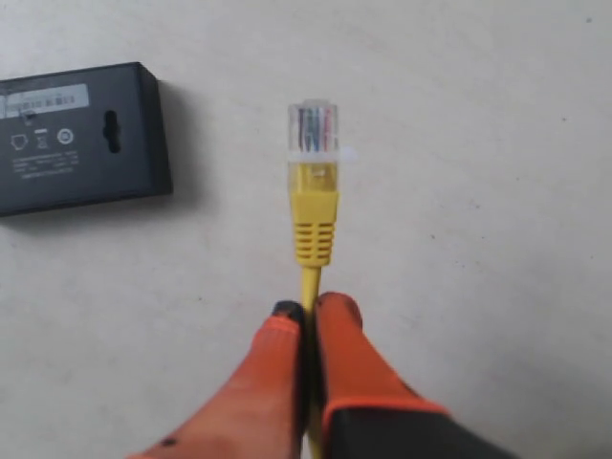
Depth comparison of the spot at <283, 223> and the spot at <275, 386>: the farther is the spot at <283, 223>.
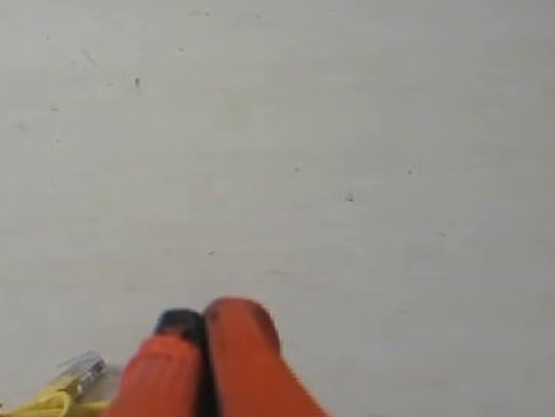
Depth comparison of the spot at <100, 127> and the spot at <493, 260>: the farther is the spot at <100, 127>.
